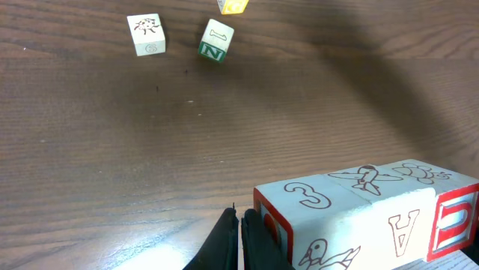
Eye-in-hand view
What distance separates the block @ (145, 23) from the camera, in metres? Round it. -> 0.24 m, roughly.
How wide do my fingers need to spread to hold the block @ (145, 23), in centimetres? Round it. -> Roughly 3 cm.
